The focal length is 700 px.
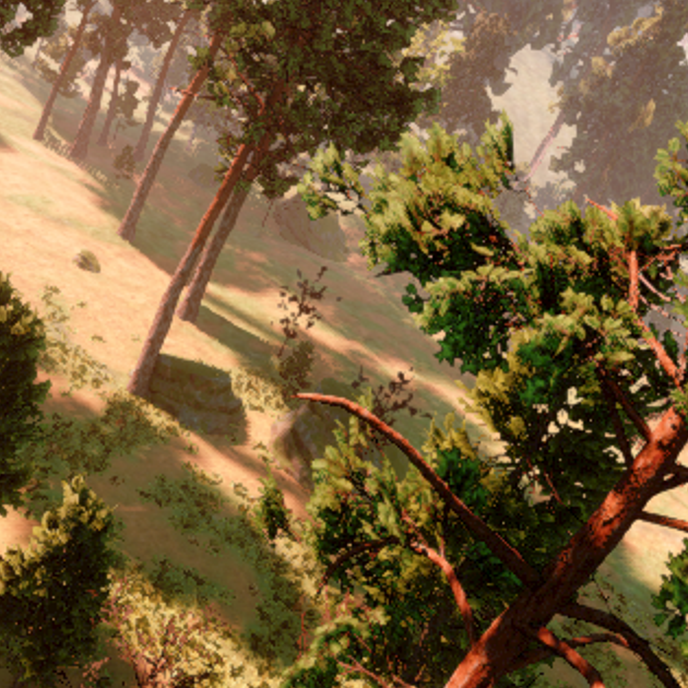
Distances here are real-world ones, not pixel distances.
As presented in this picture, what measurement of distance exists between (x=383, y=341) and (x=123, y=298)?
20.4 meters

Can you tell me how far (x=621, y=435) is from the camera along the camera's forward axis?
317 inches

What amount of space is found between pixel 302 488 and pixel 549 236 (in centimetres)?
2590

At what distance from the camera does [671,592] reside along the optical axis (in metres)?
6.73

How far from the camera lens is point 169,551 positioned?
24.8 metres

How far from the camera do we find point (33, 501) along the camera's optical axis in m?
23.6

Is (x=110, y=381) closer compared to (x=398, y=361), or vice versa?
(x=110, y=381)

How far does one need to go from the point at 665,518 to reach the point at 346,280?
2150 inches

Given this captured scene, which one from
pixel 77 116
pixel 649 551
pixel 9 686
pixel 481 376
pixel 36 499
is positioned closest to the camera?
pixel 481 376

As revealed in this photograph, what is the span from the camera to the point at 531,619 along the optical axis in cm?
813

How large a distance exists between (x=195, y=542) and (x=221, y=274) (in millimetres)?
28100

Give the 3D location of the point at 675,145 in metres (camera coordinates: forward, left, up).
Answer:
(7.89, -3.66, 2.26)

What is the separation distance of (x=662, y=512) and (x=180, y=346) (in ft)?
98.0

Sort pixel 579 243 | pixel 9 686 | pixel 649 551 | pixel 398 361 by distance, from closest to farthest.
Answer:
pixel 579 243
pixel 9 686
pixel 649 551
pixel 398 361

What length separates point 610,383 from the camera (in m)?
7.67

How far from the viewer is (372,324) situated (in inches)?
2164

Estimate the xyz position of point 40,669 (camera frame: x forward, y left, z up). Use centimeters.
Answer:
(1508, 641, -670)

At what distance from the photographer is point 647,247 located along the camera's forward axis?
29.3ft

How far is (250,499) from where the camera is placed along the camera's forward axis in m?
30.1

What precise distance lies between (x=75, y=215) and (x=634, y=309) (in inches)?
1709

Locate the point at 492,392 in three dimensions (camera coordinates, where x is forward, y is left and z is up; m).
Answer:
(15.63, -3.13, -0.92)

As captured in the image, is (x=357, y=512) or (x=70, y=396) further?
(x=70, y=396)

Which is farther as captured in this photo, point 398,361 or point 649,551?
point 398,361
